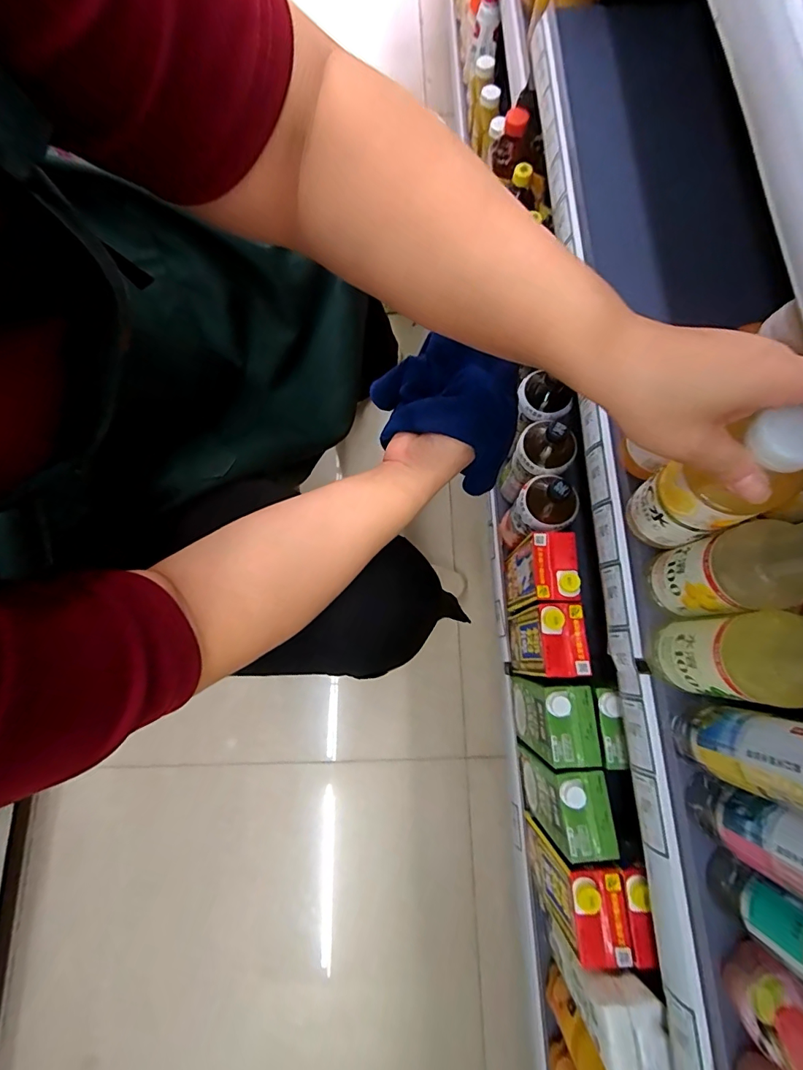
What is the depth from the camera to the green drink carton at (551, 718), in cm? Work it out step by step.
Edges: (556, 684), (556, 771)
True span across the view ~ 11.9 cm
Span in pixels = 771 - 684 = 87 px
Focal length ~ 440 px
Depth = focal length * true span / span in pixels = 440 * 11.9 / 87 = 60.2 cm
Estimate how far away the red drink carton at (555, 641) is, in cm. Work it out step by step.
Edges: (509, 641), (588, 641)
True span across the view ~ 11.5 cm
Span in pixels = 588 - 509 = 79 px
Depth = focal length * true span / span in pixels = 440 * 11.5 / 79 = 64.1 cm
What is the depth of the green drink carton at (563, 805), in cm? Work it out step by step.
Edges: (519, 746), (618, 860)
True span across the view ~ 19.9 cm
Span in pixels = sqrt((618 - 519)**2 + (860 - 746)**2) = 151 px
Depth = focal length * true span / span in pixels = 440 * 19.9 / 151 = 58.0 cm
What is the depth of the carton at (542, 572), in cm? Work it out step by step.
Edges: (544, 532), (544, 602)
True span across the view ~ 10.4 cm
Span in pixels = 602 - 532 = 70 px
Depth = focal length * true span / span in pixels = 440 * 10.4 / 70 = 65.4 cm
